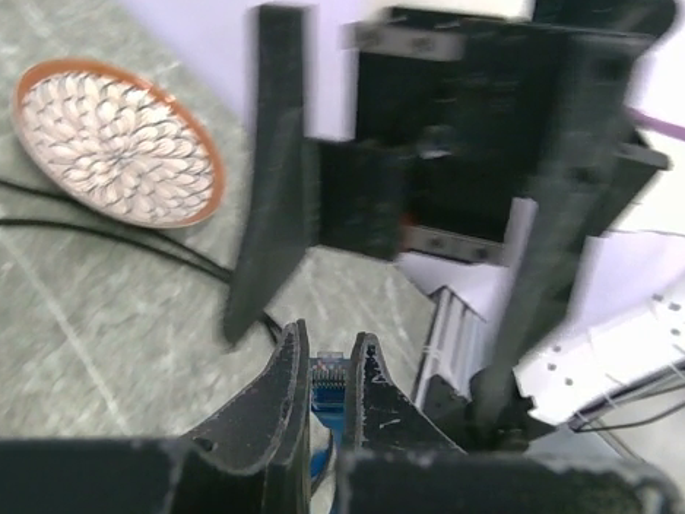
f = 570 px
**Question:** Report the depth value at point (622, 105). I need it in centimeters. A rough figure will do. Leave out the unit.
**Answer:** 17

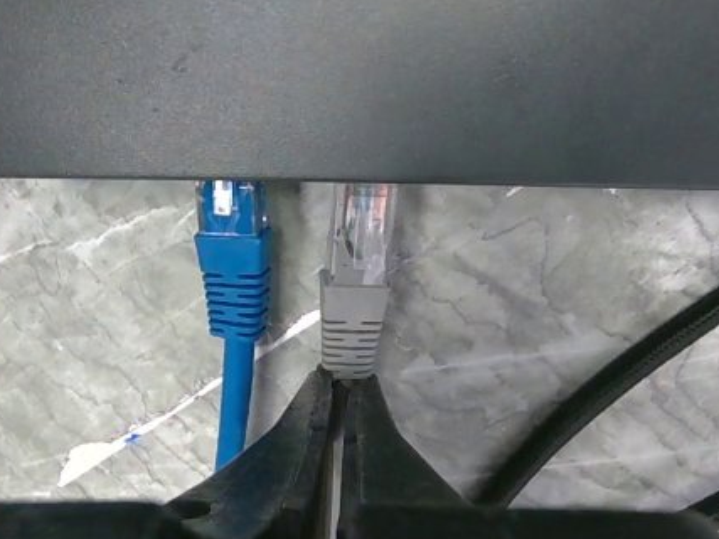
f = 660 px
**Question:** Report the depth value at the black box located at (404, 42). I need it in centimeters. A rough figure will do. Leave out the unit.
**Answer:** 10

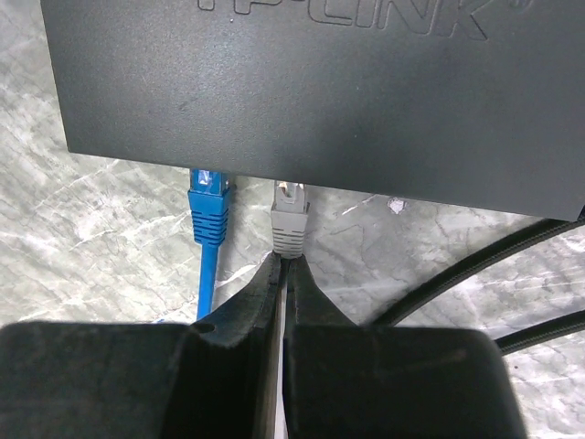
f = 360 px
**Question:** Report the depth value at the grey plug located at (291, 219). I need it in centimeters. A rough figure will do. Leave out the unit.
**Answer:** 13

